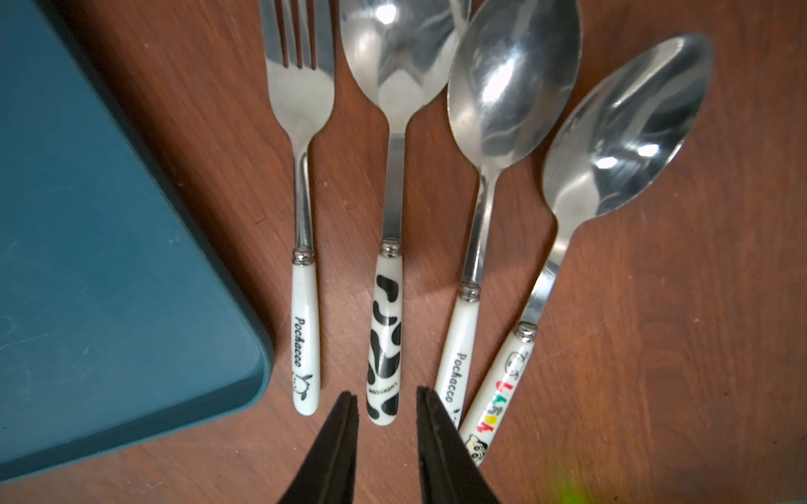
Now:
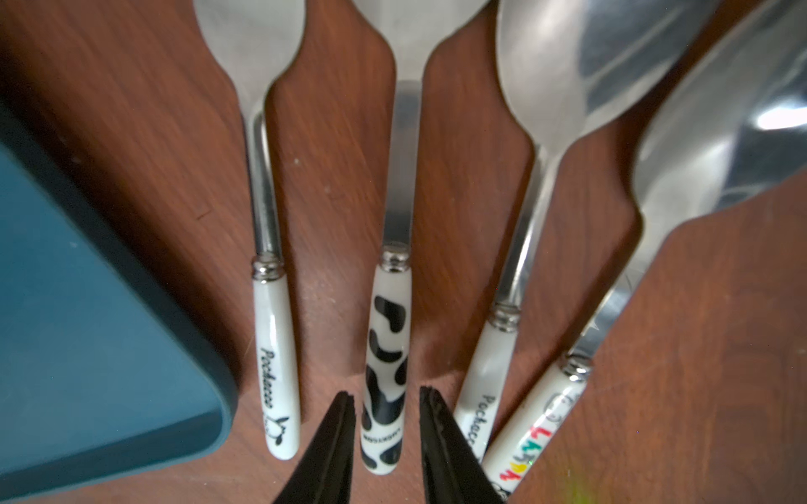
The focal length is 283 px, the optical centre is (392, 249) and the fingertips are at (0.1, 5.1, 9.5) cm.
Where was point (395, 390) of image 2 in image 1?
[392, 348]
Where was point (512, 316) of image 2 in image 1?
[474, 290]
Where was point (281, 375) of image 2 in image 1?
[308, 338]
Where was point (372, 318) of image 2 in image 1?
[375, 291]
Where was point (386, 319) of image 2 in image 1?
[384, 292]
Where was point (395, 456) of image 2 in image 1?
[393, 408]
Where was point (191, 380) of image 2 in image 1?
[242, 347]
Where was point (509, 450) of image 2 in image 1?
[483, 405]
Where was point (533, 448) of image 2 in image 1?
[500, 400]
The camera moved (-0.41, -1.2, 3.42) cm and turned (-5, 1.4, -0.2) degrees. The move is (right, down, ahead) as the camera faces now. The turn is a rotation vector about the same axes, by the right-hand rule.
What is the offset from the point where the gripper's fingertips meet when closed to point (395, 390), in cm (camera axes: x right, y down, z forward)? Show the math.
Same point in image 1: (392, 348)
Lens distortion: small
With the camera's turn undone = (392, 348) rotated by (5, -1.4, 0.2) degrees = (385, 321)
Shift in y = 321 - 390 = -69 px
Pixels from centre = 321 - 249 = 72 px
Depth = (focal length * move down - pixels from centre * move ahead) / shift = (283 * (-1.2) - 72 * 3.42) / (-69) = (-339.6 - 246.24) / (-69) = -585.84 / (-69) = 8.5 cm
Right of the camera ~ 0.1 cm
Down from the camera ~ 4.0 cm
Offset = (right, down, depth) - fingertips = (0.1, 4.0, 8.5) - (0.1, 5.1, 9.5) = (0.0, -1.1, -1.0) cm
Between the fingers? maybe
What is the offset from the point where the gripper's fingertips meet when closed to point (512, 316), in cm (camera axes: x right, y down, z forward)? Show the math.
Same point in image 1: (474, 290)
Lens distortion: small
With the camera's turn undone = (474, 290) rotated by (5, -1.4, 0.2) degrees = (466, 265)
Shift in y = 265 - 316 = -51 px
Pixels from centre = 265 - 249 = 16 px
Depth = (focal length * move down - pixels from centre * move ahead) / shift = (283 * (-1.2) - 16 * 3.42) / (-51) = (-339.6 - 54.72) / (-51) = -394.32 / (-51) = 7.7 cm
Right of the camera = (x - centre x) * depth / focal length = (512 - 392) * 7.7 / 283 = 3.3 cm
Down from the camera = (y - centre y) * depth / focal length = (316 - 249) * 7.7 / 283 = 1.8 cm
Offset = (right, down, depth) - fingertips = (3.3, 1.8, 7.7) - (0.1, 5.1, 9.5) = (3.2, -3.3, -1.8) cm
Between the fingers? no
